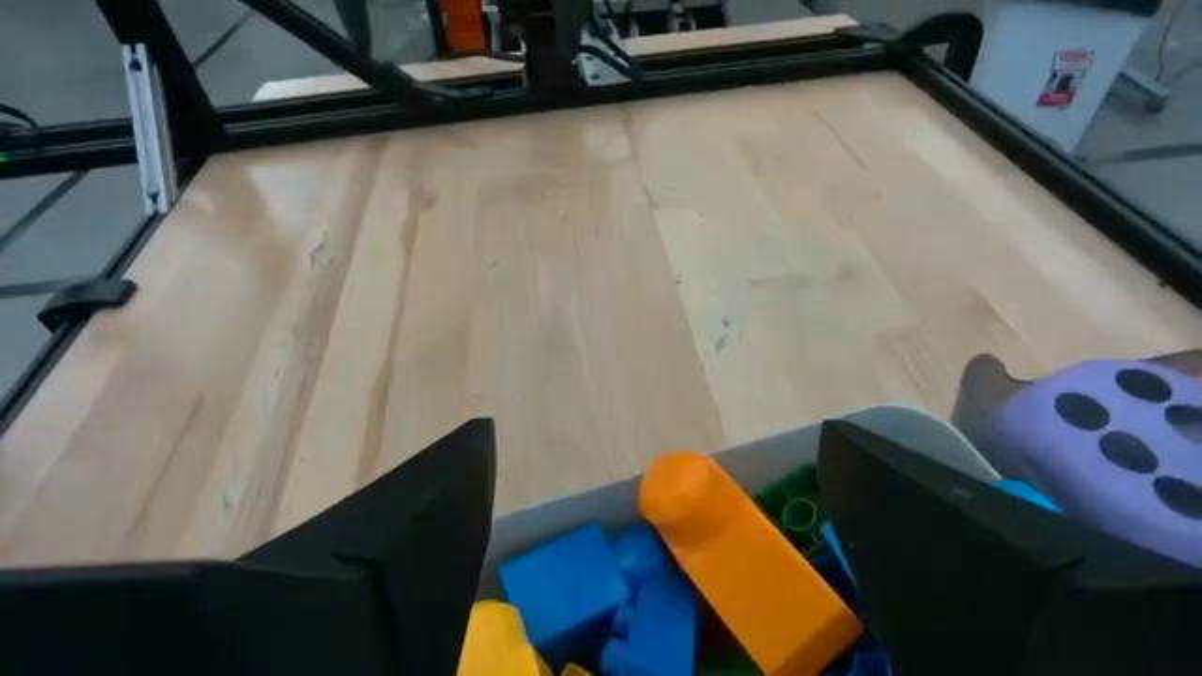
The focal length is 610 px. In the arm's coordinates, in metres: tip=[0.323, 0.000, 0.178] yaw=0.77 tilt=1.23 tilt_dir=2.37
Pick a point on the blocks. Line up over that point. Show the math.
Blocks: at (742, 545)
Where the gripper would land: (676, 662)
Gap right in the picture ≈ 0.024 m
Gap up in the picture ≈ 0.029 m
Picture right, in the arm's axes = (cos(yaw), sin(yaw)) = (cos(0.77), sin(0.77)) = (0.718, 0.696)
Picture up, in the arm's axes = (-sin(yaw), cos(yaw)) = (-0.696, 0.718)
Move = gap right × picture right + gap up × picture up = 0.024 × (0.718, 0.696) + 0.029 × (-0.696, 0.718) = (-0.003, 0.038) m
Target = tip + move = (0.323, 0.000) + (-0.003, 0.038) = (0.320, 0.038) m
Length of the move = √((-0.003)² + 0.038²) = 0.038 m
Lined up before moving (within 0.02 m)? 0.038 ≥ 0.02, so no
